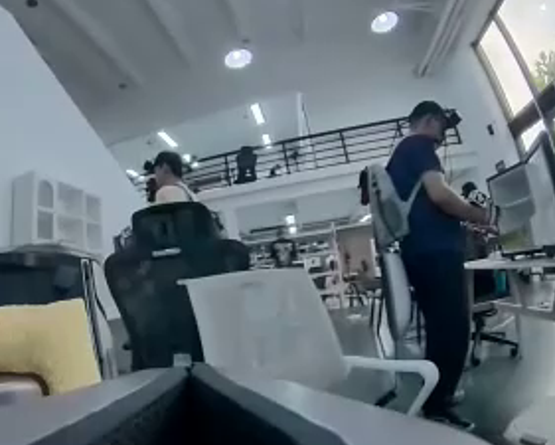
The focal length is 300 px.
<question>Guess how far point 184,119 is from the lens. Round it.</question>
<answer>18 feet.</answer>
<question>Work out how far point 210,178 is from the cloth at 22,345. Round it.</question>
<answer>19 feet.</answer>
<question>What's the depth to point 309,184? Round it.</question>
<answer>18 feet.</answer>
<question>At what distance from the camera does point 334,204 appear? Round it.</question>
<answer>19 feet.</answer>
